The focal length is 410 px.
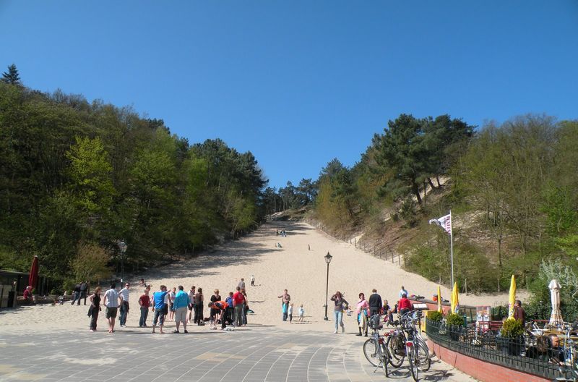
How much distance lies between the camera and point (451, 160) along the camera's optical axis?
172ft

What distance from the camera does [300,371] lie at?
8.09 m

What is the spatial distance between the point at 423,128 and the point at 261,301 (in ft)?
132

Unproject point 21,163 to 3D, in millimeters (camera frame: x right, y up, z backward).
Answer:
(-23317, 2360, -35531)

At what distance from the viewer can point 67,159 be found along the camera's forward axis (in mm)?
38688

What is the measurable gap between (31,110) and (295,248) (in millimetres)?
34245

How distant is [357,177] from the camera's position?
254ft

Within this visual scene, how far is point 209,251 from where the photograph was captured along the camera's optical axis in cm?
5253

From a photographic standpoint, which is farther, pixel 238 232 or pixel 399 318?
pixel 238 232

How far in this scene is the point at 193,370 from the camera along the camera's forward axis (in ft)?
25.6

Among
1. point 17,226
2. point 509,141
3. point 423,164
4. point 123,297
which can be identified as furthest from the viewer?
point 423,164

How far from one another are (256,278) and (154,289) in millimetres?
9081

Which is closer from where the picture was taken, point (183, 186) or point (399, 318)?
point (399, 318)

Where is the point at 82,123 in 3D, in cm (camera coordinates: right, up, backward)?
(-2032, 666, -4019)

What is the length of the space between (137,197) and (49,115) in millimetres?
10868

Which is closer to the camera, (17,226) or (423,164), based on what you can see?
(17,226)

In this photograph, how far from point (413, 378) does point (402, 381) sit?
8.8 inches

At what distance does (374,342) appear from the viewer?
855cm

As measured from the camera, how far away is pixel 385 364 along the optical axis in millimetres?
7871

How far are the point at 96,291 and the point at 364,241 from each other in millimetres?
45750

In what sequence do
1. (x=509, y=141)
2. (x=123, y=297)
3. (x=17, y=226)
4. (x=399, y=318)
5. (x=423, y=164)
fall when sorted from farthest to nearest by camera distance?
(x=423, y=164)
(x=509, y=141)
(x=17, y=226)
(x=123, y=297)
(x=399, y=318)

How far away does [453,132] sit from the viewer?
2420 inches

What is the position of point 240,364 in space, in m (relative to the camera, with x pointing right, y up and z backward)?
(-1.00, -3.62, -8.50)
